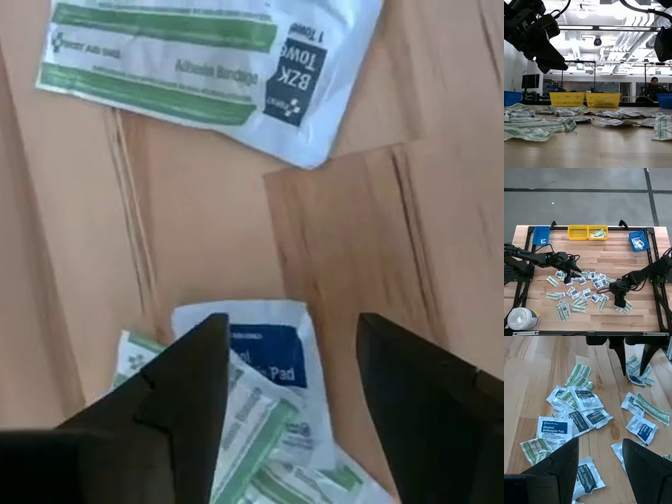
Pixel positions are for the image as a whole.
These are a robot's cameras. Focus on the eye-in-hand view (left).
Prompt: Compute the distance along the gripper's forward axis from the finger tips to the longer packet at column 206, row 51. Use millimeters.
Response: 41 mm

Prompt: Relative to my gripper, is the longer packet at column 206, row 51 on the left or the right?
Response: Left

